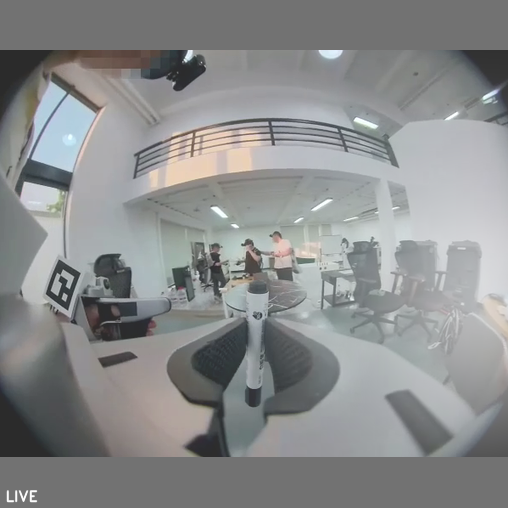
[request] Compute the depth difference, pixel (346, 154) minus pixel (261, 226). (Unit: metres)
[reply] -4.94 m
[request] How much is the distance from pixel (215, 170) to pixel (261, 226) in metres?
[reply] 4.92 m
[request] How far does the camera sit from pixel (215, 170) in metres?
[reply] 1.92 m
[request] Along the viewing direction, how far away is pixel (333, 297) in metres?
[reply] 2.02 m
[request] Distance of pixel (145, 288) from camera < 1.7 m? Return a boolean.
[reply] false
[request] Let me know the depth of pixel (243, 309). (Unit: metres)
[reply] 0.98 m
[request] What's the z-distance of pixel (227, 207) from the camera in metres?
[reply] 4.30 m
